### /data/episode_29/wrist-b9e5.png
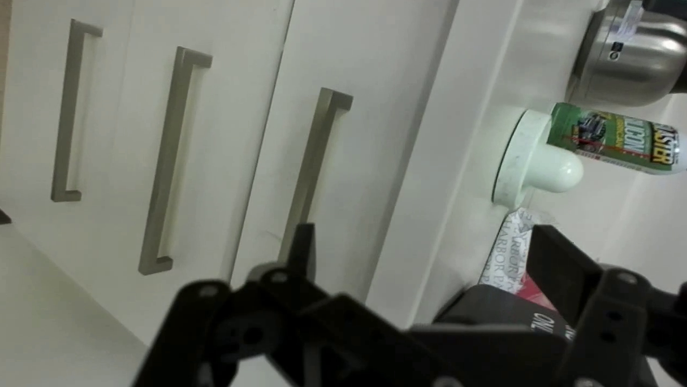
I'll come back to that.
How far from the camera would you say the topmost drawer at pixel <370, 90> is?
33.5 cm.
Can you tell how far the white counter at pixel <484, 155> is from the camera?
30.4 cm.
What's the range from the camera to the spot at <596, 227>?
80.9 cm.
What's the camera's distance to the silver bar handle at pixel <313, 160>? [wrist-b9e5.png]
32.7 cm.
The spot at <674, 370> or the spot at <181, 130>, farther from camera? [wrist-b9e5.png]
The spot at <181, 130>.
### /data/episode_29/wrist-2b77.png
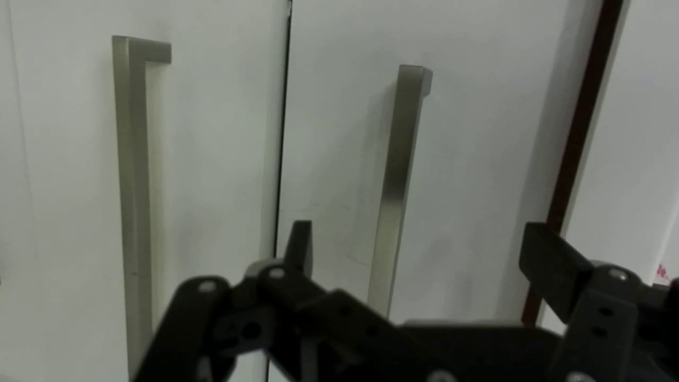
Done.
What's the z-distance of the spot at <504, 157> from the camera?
21.1 cm.
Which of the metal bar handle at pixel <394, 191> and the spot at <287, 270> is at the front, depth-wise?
The spot at <287, 270>.
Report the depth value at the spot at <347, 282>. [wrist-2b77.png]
26.5 cm.
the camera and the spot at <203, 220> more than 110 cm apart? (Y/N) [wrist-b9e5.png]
N.
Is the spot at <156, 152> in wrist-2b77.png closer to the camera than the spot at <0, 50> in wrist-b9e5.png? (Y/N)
Y.
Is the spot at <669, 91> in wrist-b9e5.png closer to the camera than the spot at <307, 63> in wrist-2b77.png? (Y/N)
N.
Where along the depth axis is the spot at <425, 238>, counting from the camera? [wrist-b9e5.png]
27.9 cm.
